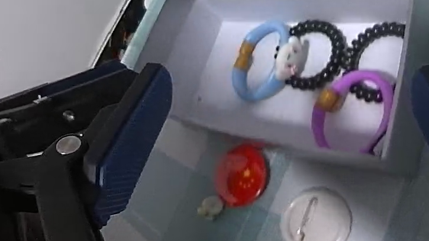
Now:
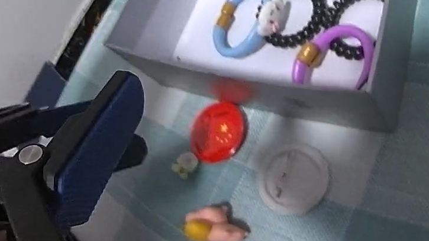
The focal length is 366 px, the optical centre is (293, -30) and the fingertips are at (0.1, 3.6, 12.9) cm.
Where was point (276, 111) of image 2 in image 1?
[297, 155]
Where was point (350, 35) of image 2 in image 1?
[369, 79]
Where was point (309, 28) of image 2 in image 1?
[328, 70]
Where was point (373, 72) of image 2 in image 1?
[393, 118]
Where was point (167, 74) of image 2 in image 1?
[189, 116]
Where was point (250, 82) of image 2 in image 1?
[270, 126]
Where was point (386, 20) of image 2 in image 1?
[405, 62]
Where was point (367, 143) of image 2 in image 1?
[388, 189]
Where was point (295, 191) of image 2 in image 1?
[318, 234]
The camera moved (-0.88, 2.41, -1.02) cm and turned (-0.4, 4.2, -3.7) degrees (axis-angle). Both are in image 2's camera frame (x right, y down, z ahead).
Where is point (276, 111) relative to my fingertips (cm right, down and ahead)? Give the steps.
Same point in image 1: (297, 155)
Lens distortion: too large to triangulate
Estimated depth: about 20.0 cm
Right of the camera: about -1.0 cm
Down from the camera: about 8.2 cm
Offset = (right, down, depth) - fingertips = (-1.0, 8.2, 20.0) - (0.1, 3.6, 12.9) = (-1.1, 4.6, 7.1) cm
If I closed now, would that point be between the fingertips? no
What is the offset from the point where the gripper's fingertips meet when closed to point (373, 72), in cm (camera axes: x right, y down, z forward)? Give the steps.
Same point in image 1: (393, 118)
Lens distortion: too large to triangulate
Estimated depth: about 13.7 cm
Right of the camera: about 3.1 cm
Down from the camera: about 4.0 cm
Offset = (right, down, depth) - fingertips = (3.1, 4.0, 13.7) - (0.1, 3.6, 12.9) = (3.0, 0.4, 0.8) cm
If I closed now, would that point be between the fingertips? maybe
